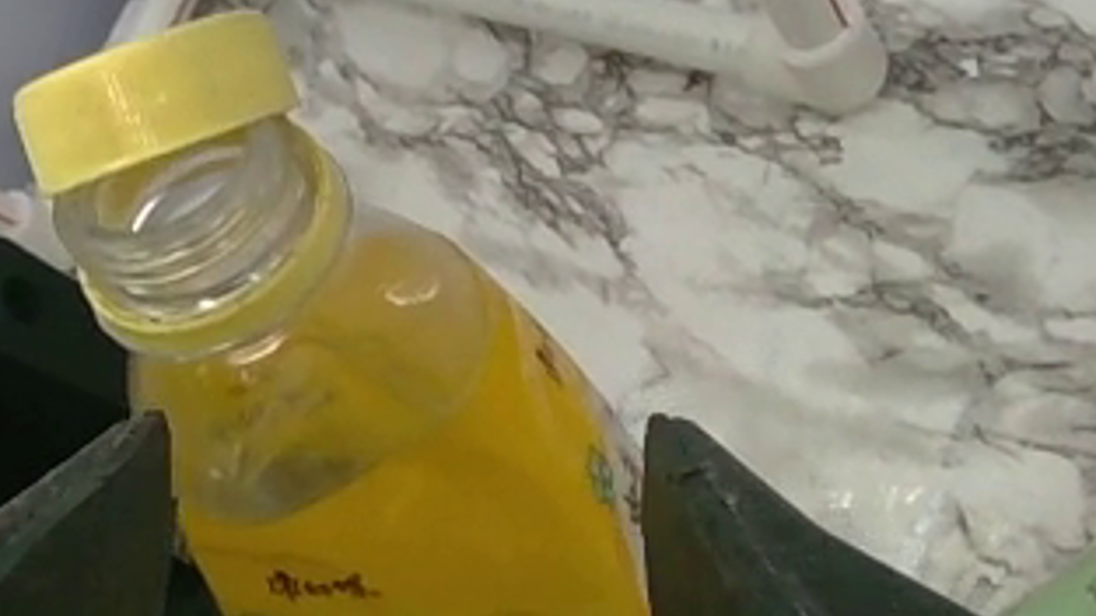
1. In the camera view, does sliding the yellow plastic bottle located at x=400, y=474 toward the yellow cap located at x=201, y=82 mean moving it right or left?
left
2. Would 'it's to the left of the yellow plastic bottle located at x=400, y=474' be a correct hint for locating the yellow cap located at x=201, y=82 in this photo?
yes
